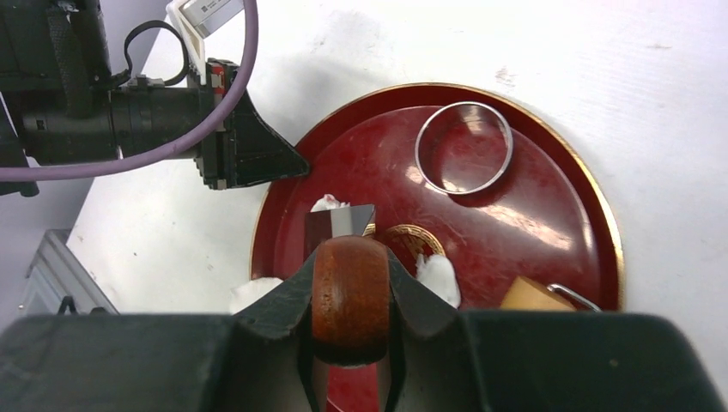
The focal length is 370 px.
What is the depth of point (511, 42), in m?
0.302
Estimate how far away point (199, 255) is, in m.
0.434
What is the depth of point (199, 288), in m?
0.426
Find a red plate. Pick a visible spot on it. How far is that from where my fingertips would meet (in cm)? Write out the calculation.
Where the fingertips would meet: at (353, 251), depth: about 14.9 cm
Red plate: at (531, 227), depth: about 27.5 cm
Forward = object depth - fingertip depth = 27.5 - 14.9 = 12.6 cm
Right of the fingertips: about 12.9 cm
Down from the fingertips: about -0.2 cm
Distance = sqrt(forward^2 + right^2 + down^2) = sqrt(12.6^2 + 12.9^2 + (-0.2)^2) = 18.0 cm
